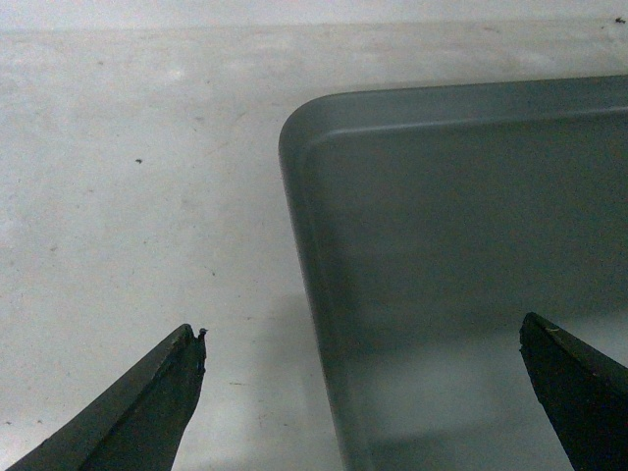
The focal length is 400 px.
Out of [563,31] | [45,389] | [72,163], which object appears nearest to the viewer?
[45,389]

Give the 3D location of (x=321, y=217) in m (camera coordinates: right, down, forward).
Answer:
(0.002, -0.009, 0.158)

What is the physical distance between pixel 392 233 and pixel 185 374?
97 millimetres

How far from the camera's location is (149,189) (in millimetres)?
166

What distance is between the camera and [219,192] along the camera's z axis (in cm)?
16.8

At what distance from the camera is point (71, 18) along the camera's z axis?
212mm

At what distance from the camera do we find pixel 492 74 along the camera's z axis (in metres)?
0.239

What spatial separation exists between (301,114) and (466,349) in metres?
0.123

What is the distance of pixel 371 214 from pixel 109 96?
5.87 inches

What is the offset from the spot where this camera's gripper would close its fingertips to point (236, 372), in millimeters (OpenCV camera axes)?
(-34, 19, 23)

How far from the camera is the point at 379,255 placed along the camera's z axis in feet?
0.491

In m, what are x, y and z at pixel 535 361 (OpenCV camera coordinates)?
(0.053, 0.030, 0.094)

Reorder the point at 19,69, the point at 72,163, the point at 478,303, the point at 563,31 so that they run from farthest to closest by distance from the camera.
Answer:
the point at 563,31
the point at 19,69
the point at 72,163
the point at 478,303

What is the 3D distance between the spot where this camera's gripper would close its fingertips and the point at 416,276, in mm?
55

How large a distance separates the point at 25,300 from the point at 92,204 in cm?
4.5

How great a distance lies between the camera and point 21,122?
0.185m

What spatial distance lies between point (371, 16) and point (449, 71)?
6.6cm

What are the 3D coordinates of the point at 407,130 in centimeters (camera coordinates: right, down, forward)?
(4.7, -5.7, 20.5)

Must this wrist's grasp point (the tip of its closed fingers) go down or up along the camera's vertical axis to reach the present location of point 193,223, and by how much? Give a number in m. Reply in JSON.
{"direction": "up", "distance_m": 0.029}

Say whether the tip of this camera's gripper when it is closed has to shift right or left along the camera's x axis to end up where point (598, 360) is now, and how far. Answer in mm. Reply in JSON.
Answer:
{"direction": "right", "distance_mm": 49}

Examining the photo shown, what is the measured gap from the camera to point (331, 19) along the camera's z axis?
0.251 m

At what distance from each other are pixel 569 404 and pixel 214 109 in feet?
0.627

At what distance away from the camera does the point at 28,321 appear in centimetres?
13.0

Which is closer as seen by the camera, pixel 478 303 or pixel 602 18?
pixel 478 303

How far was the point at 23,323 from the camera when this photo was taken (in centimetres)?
13.0

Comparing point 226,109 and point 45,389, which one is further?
point 226,109

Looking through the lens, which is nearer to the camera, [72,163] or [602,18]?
[72,163]
